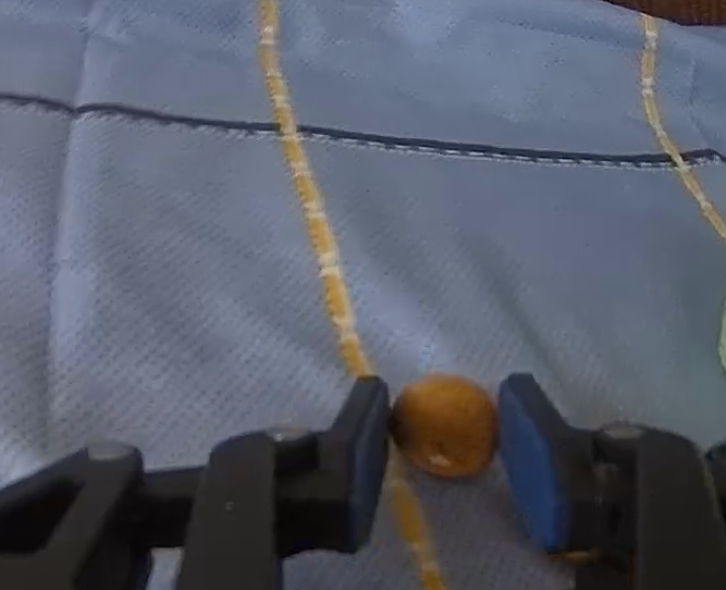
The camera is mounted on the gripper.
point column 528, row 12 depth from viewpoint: 0.307 metres.
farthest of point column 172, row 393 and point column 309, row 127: Point column 309, row 127.
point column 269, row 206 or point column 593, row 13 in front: Point column 269, row 206.
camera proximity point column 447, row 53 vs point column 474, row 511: Point column 474, row 511.
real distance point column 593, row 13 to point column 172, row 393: 0.232 metres.
